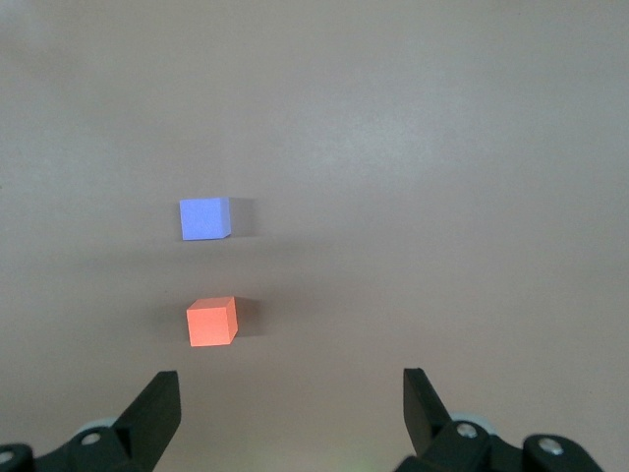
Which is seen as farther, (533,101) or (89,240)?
(89,240)

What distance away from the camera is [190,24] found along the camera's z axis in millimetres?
578

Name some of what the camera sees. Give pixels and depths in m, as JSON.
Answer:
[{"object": "orange block", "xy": [211, 321], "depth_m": 0.586}, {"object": "purple block", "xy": [205, 217], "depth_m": 0.560}]

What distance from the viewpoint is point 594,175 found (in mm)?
603

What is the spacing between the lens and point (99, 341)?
65.3 centimetres

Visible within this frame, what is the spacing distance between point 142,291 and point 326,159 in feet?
1.247

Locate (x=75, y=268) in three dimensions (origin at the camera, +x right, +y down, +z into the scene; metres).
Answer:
(-0.407, 0.053, 0.635)

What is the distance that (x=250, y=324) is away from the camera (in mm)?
648

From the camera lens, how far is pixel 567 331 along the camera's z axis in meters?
0.641

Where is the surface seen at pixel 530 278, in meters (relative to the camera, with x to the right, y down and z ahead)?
(0.355, 0.069, 0.629)

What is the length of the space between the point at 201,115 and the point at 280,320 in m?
0.357

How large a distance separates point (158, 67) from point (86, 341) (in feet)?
1.558

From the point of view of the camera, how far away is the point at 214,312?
0.584 meters

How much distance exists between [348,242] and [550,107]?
0.380 metres

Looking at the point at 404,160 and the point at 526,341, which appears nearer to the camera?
the point at 404,160

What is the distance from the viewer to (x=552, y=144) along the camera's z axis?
0.597 meters

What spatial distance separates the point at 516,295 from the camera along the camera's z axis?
633 mm
